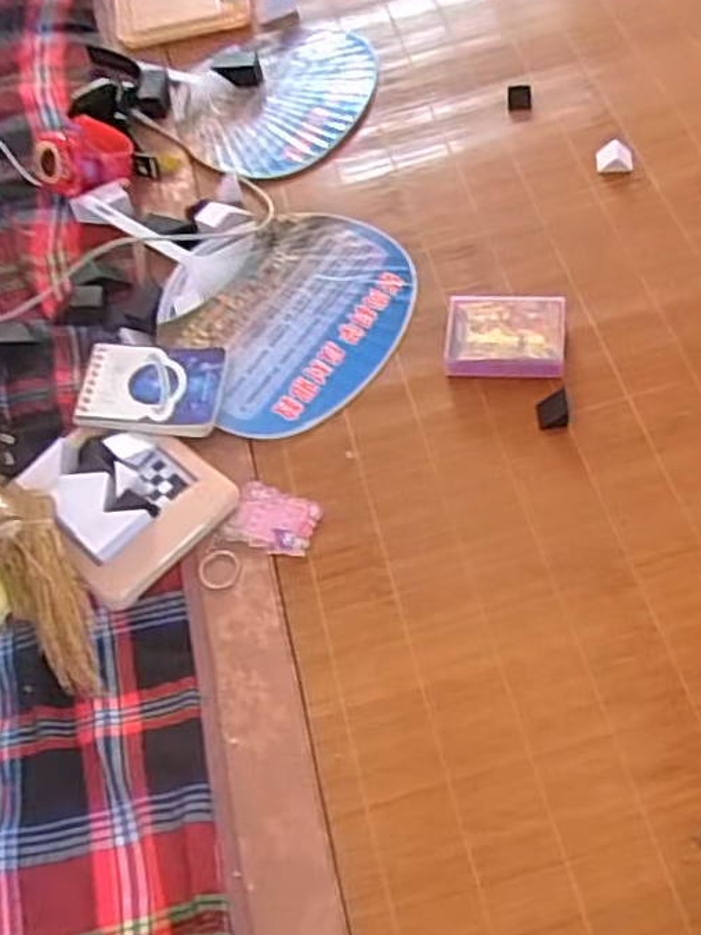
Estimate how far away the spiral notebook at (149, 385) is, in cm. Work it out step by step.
Edges: (81, 383), (221, 395)
Actual size ≈ 11.3 cm
Size in the image = √((221 - 81)² + (395 - 383)²) = 141 px
Focal length ≈ 800 px
Distance from the camera = focal length × actual size / size in the image = 800 × 11.3 / 141 = 64.1 cm
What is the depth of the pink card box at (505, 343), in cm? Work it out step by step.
Edges: (445, 338), (566, 338)
Actual size ≈ 9.9 cm
Size in the image = 566 - 445 = 121 px
Distance from the camera = focal length × actual size / size in the image = 800 × 9.9 / 121 = 65.5 cm
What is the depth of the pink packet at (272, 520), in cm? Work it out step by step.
Edges: (235, 507), (314, 536)
Actual size ≈ 6.3 cm
Size in the image = √((314 - 235)² + (536 - 507)²) = 84 px
Distance from the camera = focal length × actual size / size in the image = 800 × 6.3 / 84 = 60.0 cm
